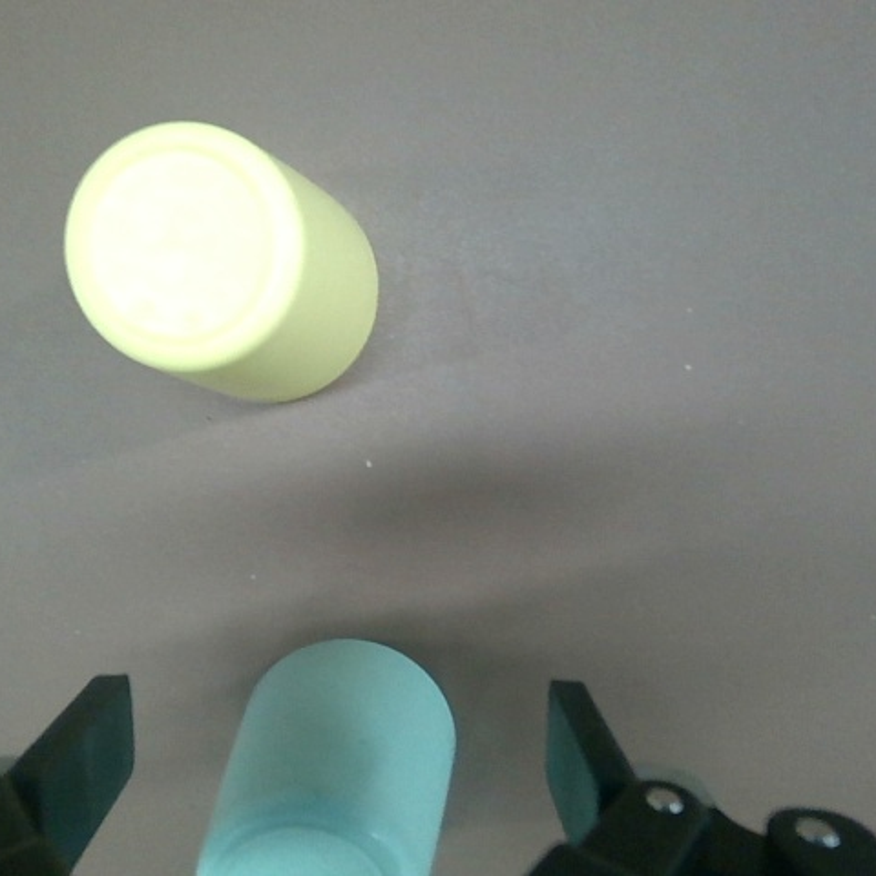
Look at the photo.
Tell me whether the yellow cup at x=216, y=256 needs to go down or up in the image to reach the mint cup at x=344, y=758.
down
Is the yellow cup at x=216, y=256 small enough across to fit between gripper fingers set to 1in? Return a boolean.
false
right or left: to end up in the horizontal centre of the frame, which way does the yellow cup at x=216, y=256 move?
right
